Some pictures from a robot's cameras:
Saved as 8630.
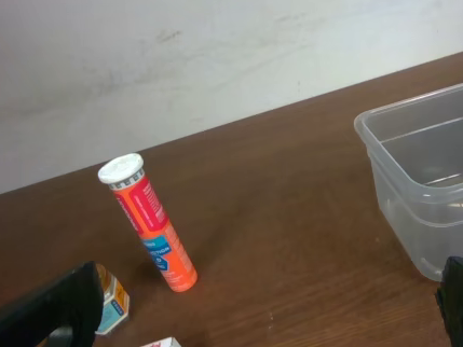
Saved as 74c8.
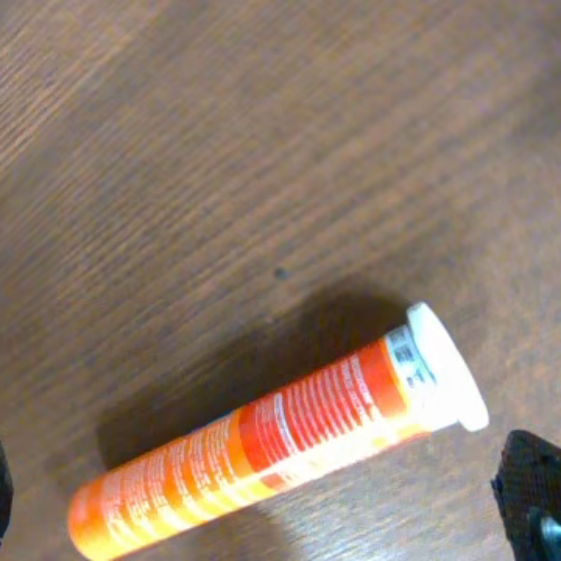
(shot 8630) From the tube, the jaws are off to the right as seen in the photo.
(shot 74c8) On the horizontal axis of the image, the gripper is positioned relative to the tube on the left.
